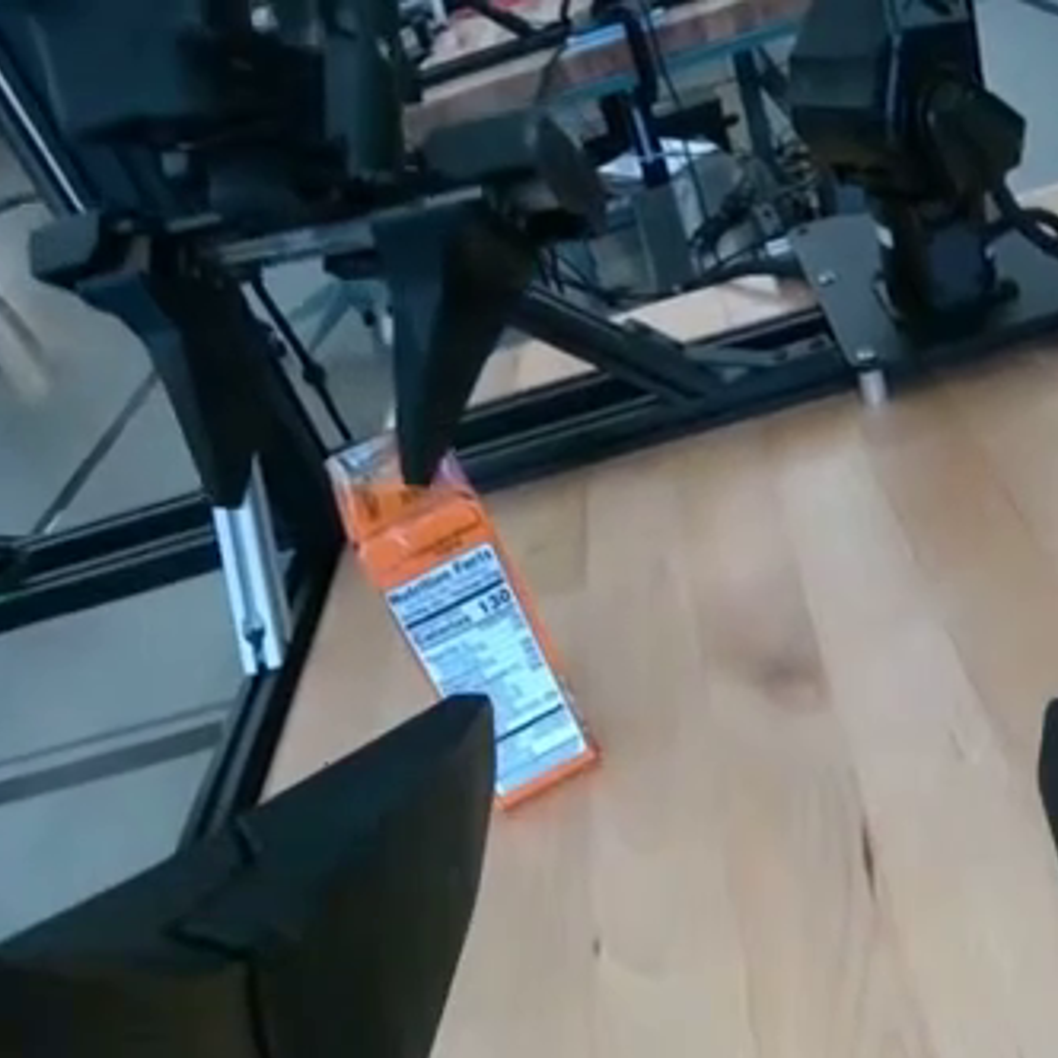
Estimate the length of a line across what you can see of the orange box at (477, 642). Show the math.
Physical span ≈ 13.5 cm
Opposite edges: (372, 440), (550, 782)
Apparent span = sqrt((550 - 372)^2 + (782 - 440)^2) = 386 px
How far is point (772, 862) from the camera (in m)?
0.327
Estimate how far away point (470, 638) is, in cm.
33.4
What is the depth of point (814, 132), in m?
0.486
